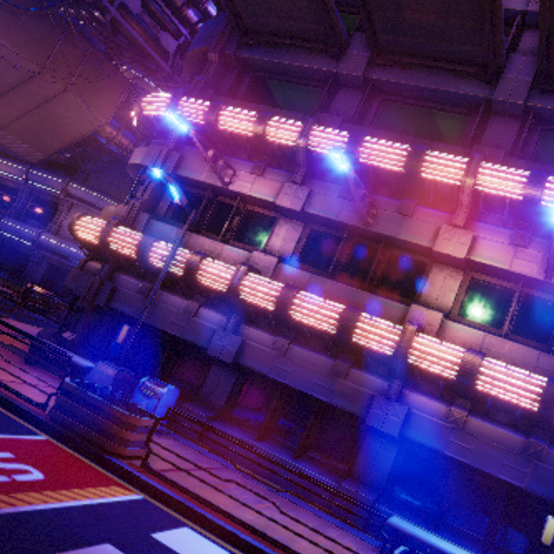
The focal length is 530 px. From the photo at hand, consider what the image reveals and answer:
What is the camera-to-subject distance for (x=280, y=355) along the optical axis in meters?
14.5

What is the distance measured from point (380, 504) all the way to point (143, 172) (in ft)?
44.2

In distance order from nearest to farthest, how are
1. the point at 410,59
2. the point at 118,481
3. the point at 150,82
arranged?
the point at 118,481
the point at 410,59
the point at 150,82

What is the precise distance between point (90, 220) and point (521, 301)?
13.3 meters

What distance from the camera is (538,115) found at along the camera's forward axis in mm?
13672

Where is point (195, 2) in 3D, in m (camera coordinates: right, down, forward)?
(-3.89, -13.98, 28.20)

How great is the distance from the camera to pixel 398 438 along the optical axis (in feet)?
41.0

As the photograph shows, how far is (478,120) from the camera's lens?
14.2 m

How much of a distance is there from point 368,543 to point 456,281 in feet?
21.6

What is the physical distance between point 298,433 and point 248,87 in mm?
11822

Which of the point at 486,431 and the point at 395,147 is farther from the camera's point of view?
the point at 395,147

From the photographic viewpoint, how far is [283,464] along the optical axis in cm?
963

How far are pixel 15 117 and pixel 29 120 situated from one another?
59 cm

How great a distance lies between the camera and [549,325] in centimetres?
1230

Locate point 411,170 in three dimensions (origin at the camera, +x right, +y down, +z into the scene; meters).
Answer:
(3.61, -2.81, 13.62)

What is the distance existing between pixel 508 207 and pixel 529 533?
7649 millimetres

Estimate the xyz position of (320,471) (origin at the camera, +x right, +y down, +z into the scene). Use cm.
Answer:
(117, 486, 1329)

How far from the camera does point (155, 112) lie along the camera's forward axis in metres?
18.6

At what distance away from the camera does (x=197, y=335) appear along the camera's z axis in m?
15.8

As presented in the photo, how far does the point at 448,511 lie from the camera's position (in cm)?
1203

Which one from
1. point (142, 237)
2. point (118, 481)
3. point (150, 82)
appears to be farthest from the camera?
point (150, 82)

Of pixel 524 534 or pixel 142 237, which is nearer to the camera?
pixel 524 534

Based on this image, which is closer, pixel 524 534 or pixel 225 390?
pixel 524 534
